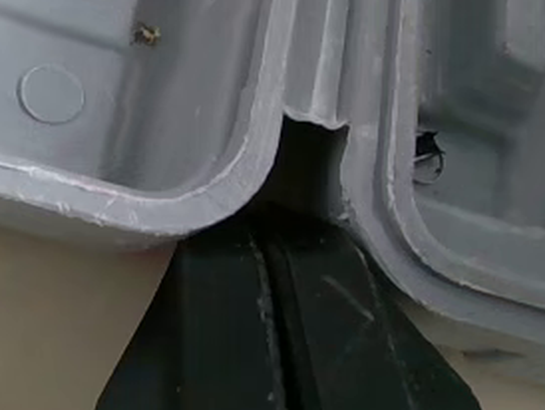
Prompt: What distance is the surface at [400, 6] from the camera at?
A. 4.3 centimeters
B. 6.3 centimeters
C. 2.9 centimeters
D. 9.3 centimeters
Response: D

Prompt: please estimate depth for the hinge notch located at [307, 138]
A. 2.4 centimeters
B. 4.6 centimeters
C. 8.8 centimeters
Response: C

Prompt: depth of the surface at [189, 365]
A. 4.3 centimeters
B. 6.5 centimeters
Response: B

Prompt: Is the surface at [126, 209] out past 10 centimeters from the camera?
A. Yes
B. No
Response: B

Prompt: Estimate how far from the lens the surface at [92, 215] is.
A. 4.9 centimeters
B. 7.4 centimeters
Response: B

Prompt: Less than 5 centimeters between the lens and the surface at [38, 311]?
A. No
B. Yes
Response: A

